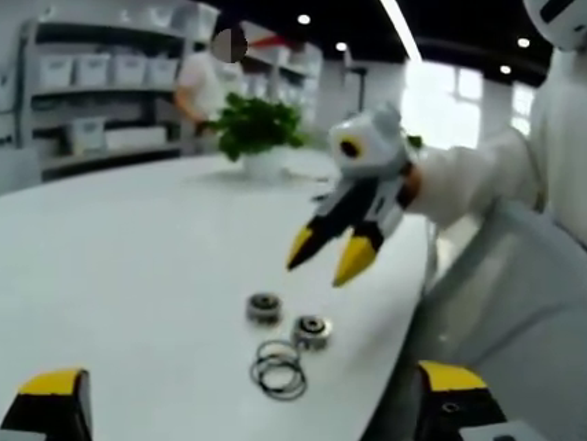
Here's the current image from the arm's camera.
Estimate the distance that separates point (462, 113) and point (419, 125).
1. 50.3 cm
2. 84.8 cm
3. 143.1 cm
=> 2. 84.8 cm
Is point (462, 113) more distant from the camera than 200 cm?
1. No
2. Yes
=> 2. Yes
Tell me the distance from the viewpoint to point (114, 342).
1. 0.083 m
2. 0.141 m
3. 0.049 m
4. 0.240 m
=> 4. 0.240 m
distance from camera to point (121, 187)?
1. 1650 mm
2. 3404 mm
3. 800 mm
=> 3. 800 mm
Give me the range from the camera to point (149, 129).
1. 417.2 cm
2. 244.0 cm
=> 2. 244.0 cm
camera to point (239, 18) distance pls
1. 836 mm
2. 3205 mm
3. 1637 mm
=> 2. 3205 mm
